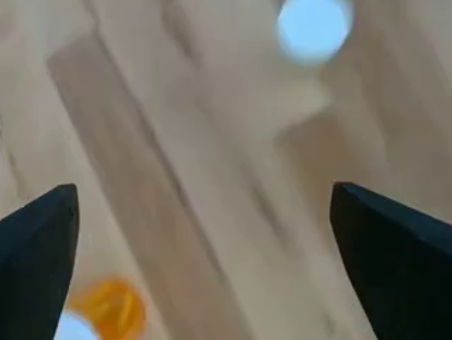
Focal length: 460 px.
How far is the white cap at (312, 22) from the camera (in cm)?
17.0
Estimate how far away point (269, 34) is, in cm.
23.9
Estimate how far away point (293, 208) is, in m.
0.235
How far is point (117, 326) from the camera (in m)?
0.259
